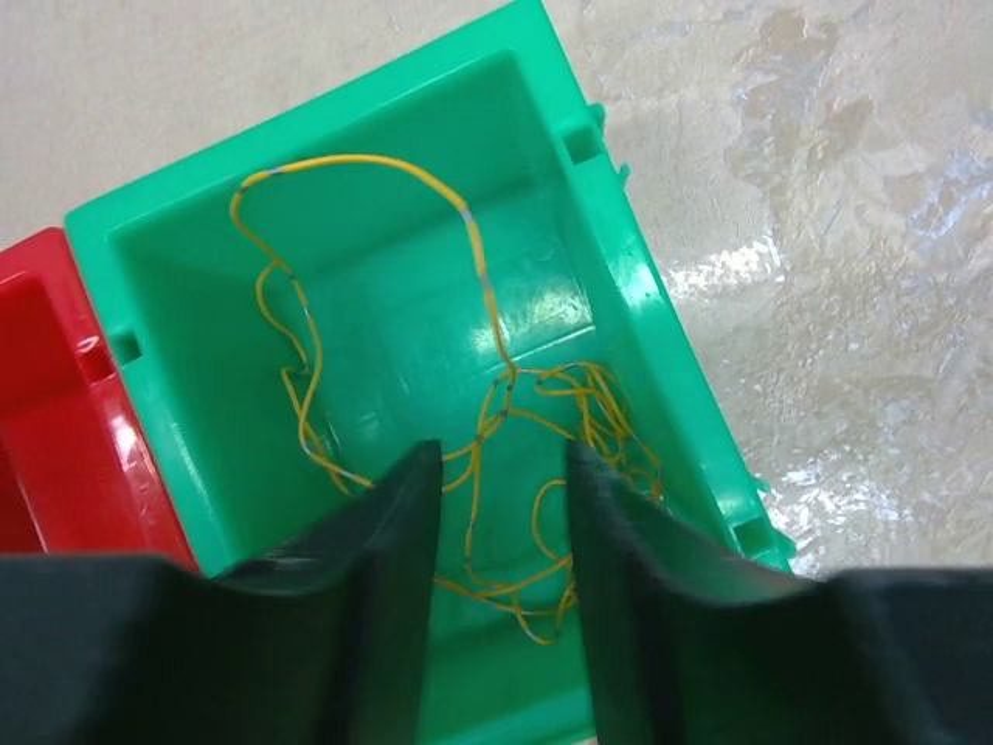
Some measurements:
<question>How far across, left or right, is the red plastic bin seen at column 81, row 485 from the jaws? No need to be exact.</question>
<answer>Left 16 cm.</answer>
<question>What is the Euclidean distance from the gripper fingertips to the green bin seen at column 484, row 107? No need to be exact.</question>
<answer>8 cm.</answer>
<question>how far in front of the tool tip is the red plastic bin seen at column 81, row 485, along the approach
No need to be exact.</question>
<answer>3 cm.</answer>
